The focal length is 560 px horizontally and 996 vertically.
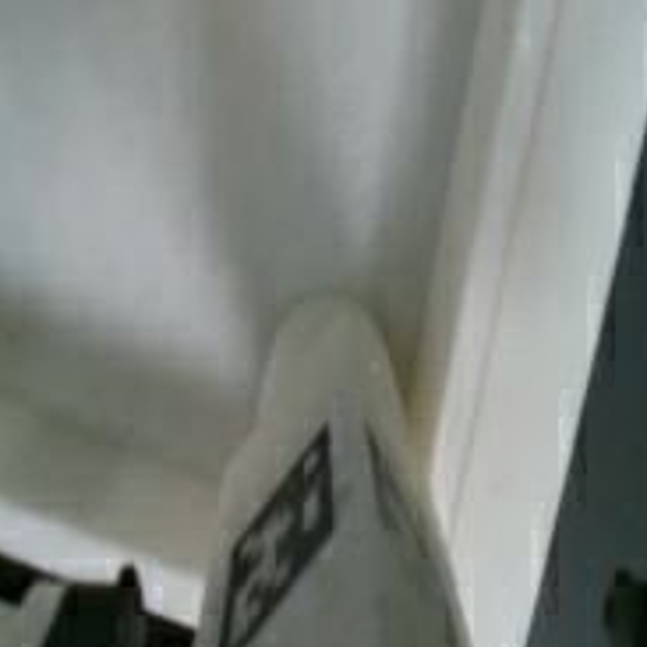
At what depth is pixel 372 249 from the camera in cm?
12.3

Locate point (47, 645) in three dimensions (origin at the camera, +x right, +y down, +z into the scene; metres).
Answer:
(-0.035, 0.023, 0.072)

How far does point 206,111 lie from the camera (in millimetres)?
117

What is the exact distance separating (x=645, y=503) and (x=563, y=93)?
0.260ft

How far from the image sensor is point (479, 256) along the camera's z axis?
110 mm

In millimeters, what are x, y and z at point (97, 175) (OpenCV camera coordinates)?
(-47, -18, 119)

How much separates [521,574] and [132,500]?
0.083m

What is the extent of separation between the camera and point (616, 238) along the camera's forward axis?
0.109 metres

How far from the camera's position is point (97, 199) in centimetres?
12.0

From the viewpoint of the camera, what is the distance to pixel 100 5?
0.114m

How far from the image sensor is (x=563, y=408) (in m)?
0.114

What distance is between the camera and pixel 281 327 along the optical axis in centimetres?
12.5

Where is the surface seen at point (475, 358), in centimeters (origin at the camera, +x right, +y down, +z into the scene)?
(3.1, 0.4, 11.3)

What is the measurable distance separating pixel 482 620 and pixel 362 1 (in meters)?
0.079

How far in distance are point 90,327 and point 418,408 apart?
0.073 m

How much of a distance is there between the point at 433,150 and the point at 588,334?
0.038 meters

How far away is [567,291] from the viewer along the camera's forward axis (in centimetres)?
11.1

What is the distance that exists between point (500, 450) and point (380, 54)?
0.173ft
